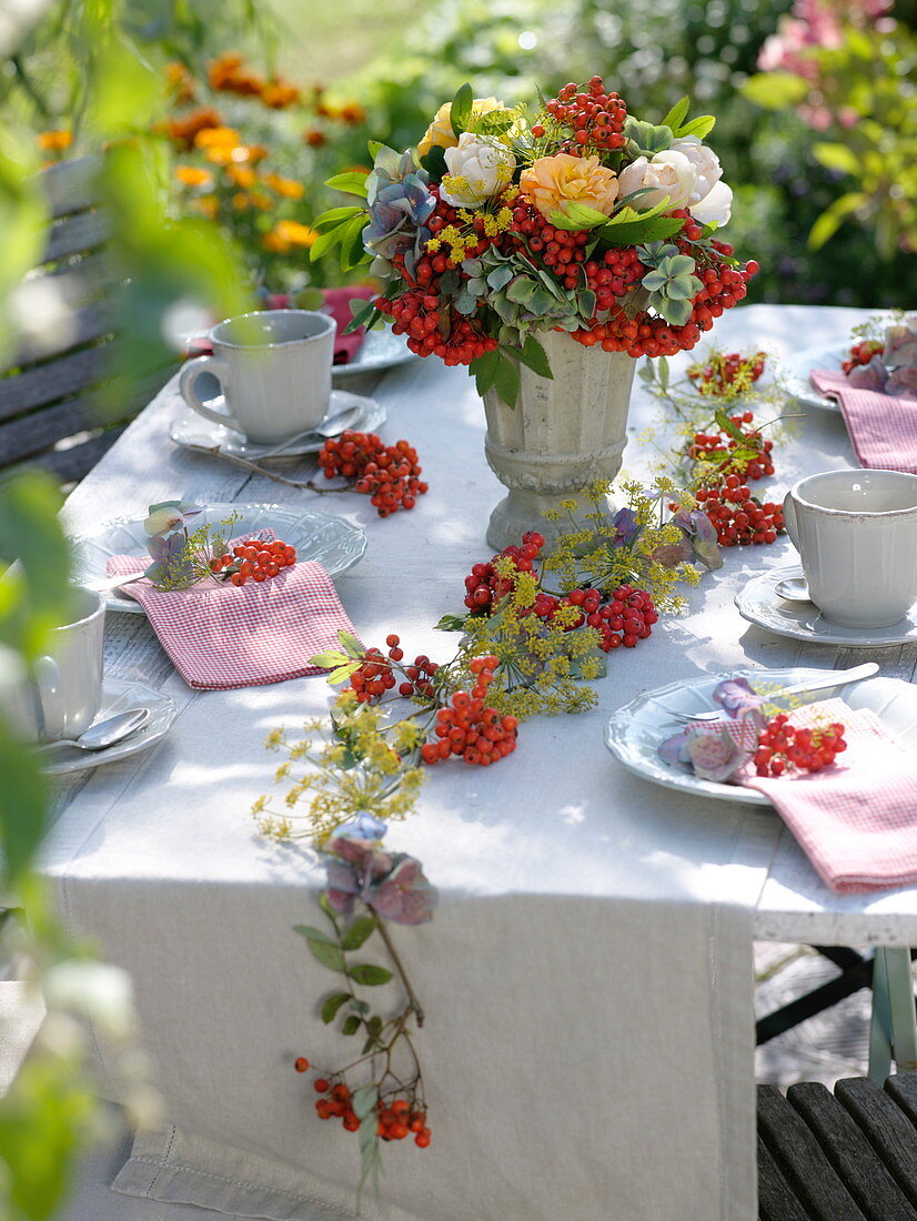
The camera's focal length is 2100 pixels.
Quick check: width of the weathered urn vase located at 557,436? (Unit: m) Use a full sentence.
The physical width of the weathered urn vase located at 557,436 comes out to 0.11 m.
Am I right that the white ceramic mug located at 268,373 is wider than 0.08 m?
Yep.
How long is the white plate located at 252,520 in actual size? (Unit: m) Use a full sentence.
The estimated length of the white plate located at 252,520 is 0.22 m.
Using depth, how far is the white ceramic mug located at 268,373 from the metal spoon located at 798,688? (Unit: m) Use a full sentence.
Measured point to point, the white ceramic mug located at 268,373 and the metal spoon located at 798,688 are 0.60 m apart.
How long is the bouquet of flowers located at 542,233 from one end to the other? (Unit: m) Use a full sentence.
Judging from the image, the bouquet of flowers located at 542,233 is about 0.28 m long.
